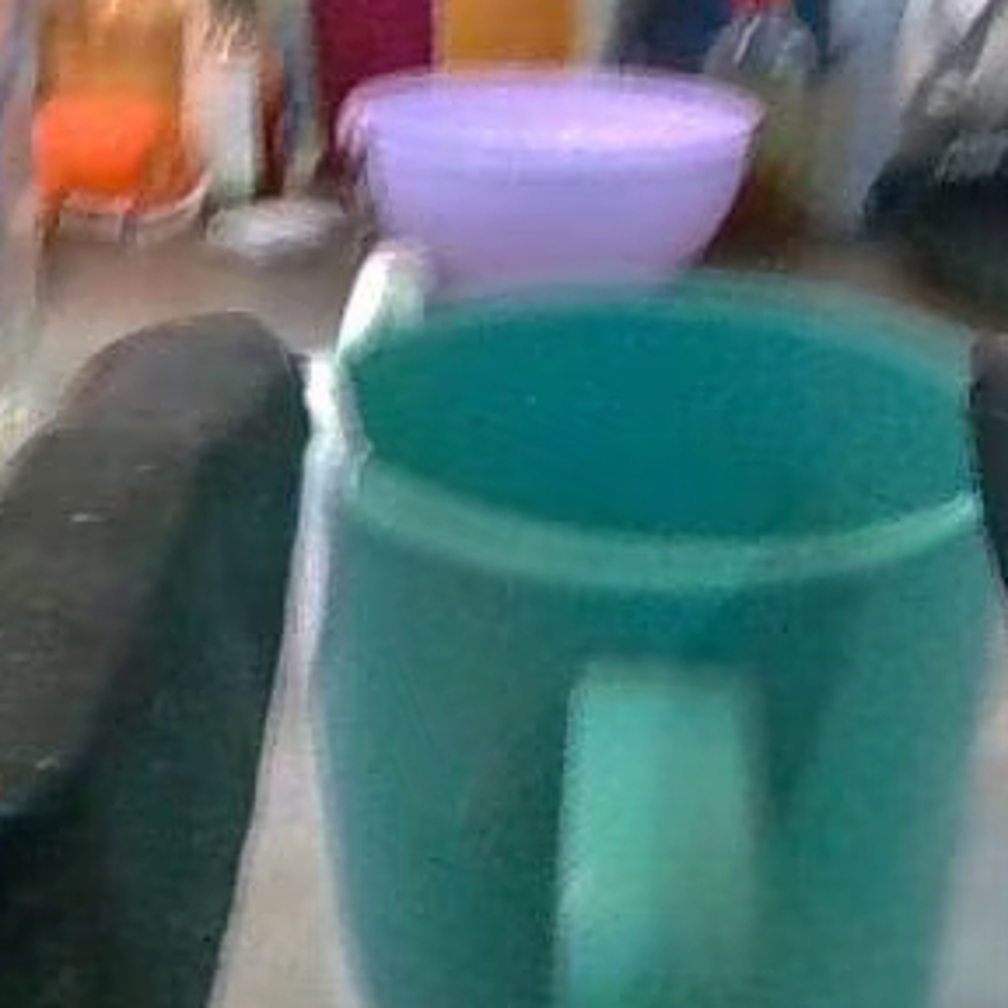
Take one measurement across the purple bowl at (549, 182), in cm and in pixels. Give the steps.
Physical span ~ 12.1 cm
Edges: (369, 182), (740, 182)
Span in the image = 740 - 369 = 371 px
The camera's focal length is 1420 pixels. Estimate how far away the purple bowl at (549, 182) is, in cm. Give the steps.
Depth = focal length * physical span / span in the image = 1420 * 12.1 / 371 = 46.3 cm
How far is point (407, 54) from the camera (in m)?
0.583
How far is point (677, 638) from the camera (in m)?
0.128
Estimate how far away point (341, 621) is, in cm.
14.6
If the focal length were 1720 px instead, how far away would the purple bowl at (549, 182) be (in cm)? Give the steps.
Depth = focal length * physical span / span in the image = 1720 * 12.1 / 371 = 56.1 cm
